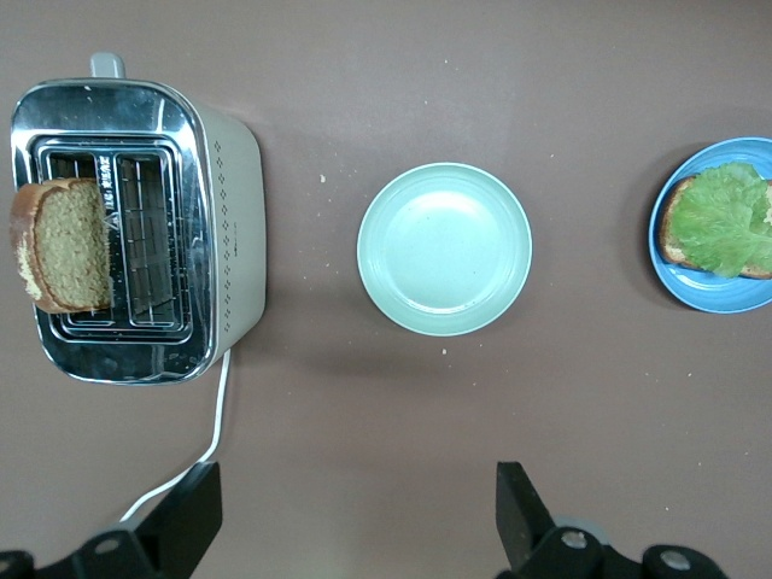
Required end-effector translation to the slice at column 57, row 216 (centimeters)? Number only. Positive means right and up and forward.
[-24.0, 10.4, 19.3]
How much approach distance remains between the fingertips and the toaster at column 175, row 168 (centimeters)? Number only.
21.0
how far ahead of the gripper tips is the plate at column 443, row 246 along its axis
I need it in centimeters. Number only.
39.5
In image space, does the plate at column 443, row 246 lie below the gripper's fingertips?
no
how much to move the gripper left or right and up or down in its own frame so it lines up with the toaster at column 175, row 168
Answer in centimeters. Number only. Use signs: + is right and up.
[-15.7, 14.3]
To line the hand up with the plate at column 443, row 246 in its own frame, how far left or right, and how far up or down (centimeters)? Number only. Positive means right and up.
[7.2, 8.4]
